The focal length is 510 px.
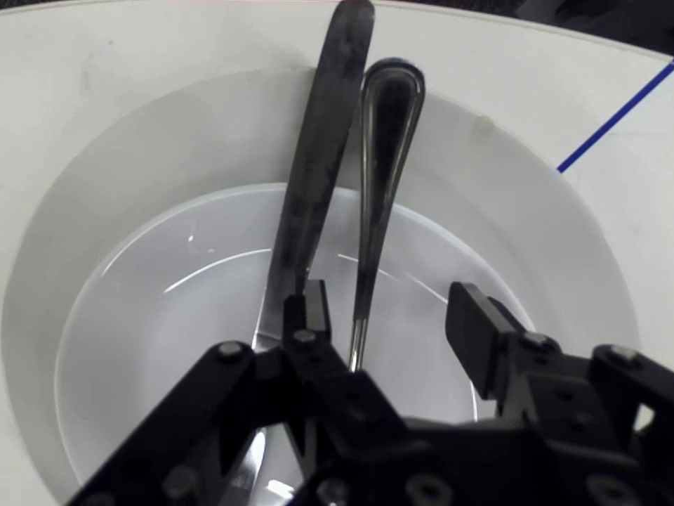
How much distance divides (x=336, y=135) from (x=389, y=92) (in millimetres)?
20

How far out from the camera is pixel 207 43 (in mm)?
190

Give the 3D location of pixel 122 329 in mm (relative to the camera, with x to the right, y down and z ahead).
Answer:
(-86, 31, 202)

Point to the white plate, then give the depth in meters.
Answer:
(133, 168), 0.184 meters

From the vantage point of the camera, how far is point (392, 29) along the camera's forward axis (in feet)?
0.600

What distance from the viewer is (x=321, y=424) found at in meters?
0.105

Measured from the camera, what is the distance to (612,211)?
0.196 m

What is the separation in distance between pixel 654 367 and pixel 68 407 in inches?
8.00

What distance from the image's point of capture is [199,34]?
18.9 cm

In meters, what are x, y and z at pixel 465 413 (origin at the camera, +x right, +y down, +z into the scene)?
(0.050, 0.063, 0.206)

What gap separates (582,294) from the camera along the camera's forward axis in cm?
17.9

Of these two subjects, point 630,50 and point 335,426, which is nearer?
point 335,426

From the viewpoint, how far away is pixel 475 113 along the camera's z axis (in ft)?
0.544

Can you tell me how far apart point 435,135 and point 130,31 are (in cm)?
12.1

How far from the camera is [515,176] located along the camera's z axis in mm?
170

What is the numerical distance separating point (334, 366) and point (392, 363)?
0.095 m

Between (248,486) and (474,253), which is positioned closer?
(474,253)

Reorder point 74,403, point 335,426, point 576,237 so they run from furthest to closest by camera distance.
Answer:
point 74,403
point 576,237
point 335,426
